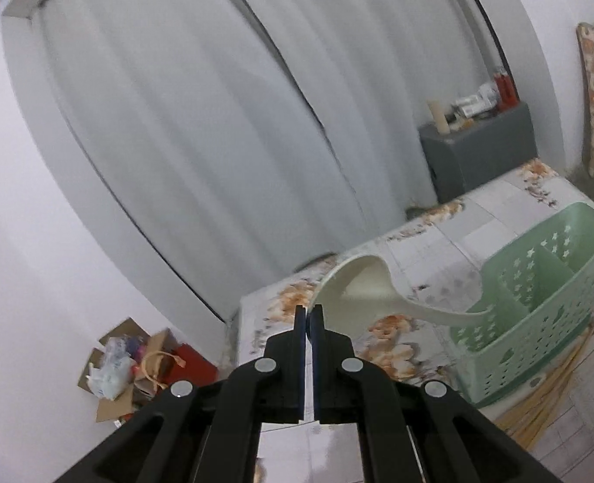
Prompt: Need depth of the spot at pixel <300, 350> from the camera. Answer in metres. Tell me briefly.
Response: The spot at pixel <300, 350> sits 0.087 m from the camera.

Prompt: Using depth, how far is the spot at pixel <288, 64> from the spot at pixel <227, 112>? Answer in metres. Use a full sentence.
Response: The 3D distance between the spot at pixel <288, 64> and the spot at pixel <227, 112> comes to 0.315 m.

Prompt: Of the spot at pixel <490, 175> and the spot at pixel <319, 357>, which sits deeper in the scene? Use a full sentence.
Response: Measured from the camera, the farther of the spot at pixel <490, 175> and the spot at pixel <319, 357> is the spot at pixel <490, 175>.

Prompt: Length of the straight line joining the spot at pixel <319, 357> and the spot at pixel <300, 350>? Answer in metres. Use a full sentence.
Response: Going straight from the spot at pixel <319, 357> to the spot at pixel <300, 350> covers 0.007 m.

